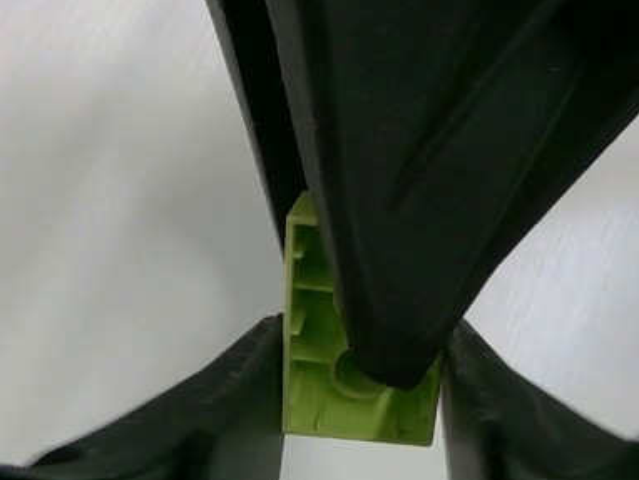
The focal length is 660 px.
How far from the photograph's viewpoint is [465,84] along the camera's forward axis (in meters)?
0.098

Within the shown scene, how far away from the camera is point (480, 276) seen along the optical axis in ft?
0.372

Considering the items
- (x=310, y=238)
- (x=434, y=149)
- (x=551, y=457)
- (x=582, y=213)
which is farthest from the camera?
(x=582, y=213)

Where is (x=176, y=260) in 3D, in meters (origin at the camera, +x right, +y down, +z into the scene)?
(-0.068, 0.010, 0.324)

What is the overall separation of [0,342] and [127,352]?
0.055 meters

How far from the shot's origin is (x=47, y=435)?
12.10 inches

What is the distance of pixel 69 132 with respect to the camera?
1.067 ft

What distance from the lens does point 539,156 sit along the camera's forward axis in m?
0.108

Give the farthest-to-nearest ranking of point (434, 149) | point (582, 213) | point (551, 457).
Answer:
point (582, 213) > point (434, 149) > point (551, 457)

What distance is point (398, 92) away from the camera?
0.098 metres

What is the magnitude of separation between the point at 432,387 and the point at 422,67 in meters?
0.066

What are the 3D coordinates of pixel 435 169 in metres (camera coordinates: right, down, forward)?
(0.019, -0.011, 0.103)

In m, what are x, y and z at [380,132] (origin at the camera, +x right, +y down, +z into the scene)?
(0.009, -0.016, 0.099)

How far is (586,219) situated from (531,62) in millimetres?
279

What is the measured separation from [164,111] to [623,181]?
9.96 inches

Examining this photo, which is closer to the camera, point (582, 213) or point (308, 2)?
point (308, 2)

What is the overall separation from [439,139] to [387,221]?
15 millimetres

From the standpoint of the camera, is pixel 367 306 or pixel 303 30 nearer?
pixel 303 30

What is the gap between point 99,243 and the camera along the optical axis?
0.321 meters

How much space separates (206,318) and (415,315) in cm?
22.3

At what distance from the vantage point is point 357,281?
107mm

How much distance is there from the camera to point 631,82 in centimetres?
9.9

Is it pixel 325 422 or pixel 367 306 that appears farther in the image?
pixel 325 422
